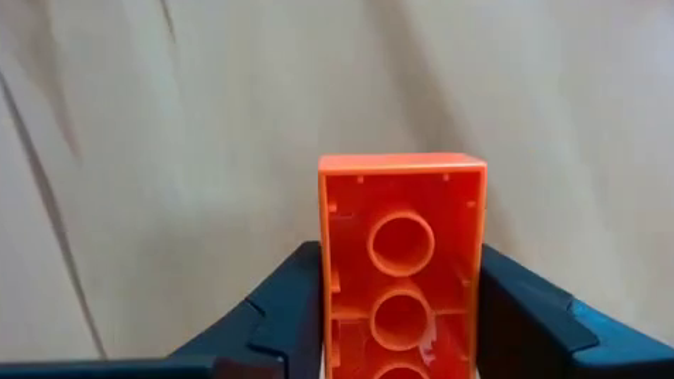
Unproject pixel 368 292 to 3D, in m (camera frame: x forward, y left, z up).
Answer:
(0.091, -0.006, -0.020)

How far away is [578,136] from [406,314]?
108mm

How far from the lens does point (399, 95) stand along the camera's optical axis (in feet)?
0.515

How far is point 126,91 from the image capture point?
0.154 m

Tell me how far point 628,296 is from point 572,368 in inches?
4.93

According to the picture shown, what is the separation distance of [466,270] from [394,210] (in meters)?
0.019

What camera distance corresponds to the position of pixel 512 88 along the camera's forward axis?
0.158 m

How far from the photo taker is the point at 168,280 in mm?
154

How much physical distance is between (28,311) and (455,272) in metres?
0.140

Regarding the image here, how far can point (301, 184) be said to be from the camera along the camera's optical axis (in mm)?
156

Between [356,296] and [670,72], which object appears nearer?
[356,296]

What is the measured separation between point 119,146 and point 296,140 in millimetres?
57

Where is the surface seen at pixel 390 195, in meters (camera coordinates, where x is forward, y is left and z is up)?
(0.088, -0.010, -0.001)

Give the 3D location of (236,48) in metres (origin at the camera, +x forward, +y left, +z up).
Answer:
(0.155, 0.033, 0.047)

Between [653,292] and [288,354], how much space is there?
0.158 metres

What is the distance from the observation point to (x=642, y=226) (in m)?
0.160

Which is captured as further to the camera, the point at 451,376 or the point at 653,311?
the point at 653,311

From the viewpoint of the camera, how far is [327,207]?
8.7cm

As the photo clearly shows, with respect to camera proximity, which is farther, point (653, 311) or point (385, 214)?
point (653, 311)

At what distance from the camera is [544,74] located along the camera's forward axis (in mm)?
159

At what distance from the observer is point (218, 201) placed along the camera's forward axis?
15.5 cm
